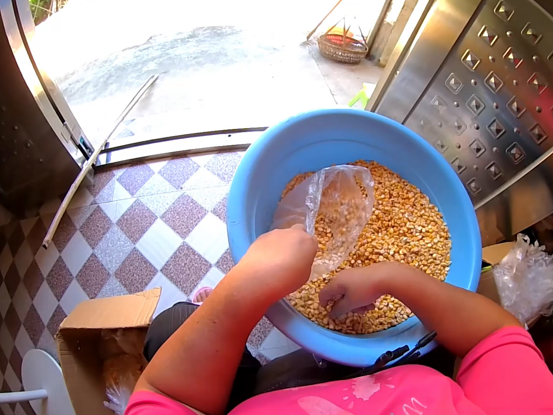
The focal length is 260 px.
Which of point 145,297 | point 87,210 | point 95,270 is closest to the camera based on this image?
point 145,297

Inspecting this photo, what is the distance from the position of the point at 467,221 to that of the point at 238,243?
0.43 metres

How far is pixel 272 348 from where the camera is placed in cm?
72.1

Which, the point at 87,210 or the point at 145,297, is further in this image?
the point at 87,210

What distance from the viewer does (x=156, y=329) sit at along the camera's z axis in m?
0.34

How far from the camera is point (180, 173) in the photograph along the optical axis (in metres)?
0.96

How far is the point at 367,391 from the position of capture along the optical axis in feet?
0.66

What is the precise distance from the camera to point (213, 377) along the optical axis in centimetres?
24.0

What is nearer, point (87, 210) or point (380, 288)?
point (380, 288)

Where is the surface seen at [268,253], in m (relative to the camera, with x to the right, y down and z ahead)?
(-0.009, 0.051, 0.288)

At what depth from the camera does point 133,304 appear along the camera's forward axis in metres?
0.52

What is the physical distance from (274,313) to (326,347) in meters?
0.08

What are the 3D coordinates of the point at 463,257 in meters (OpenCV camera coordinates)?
(0.352, 0.092, 0.384)

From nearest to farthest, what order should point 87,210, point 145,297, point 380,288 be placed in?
point 380,288 → point 145,297 → point 87,210

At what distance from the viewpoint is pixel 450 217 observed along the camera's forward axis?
0.44m

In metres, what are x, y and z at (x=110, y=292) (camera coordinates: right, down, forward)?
(-0.587, 0.280, 0.722)

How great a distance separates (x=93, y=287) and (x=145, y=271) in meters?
0.23

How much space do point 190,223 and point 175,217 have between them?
0.207 feet

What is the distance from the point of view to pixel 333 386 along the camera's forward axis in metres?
0.23

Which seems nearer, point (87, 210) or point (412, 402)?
point (412, 402)

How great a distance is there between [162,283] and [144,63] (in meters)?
1.85

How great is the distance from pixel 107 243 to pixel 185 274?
1.134 ft

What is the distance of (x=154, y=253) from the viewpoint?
0.81 meters
